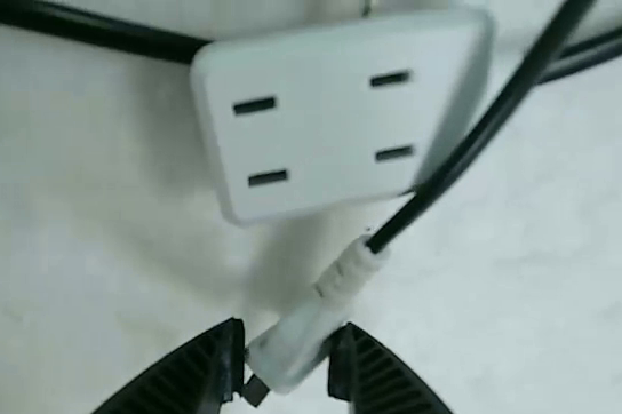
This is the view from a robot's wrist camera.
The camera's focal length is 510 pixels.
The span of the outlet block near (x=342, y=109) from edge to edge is 3.1cm.
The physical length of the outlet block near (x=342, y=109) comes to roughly 4.9cm.
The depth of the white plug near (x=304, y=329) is 12.1cm.
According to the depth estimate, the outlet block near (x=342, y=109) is 8.8cm from the camera.
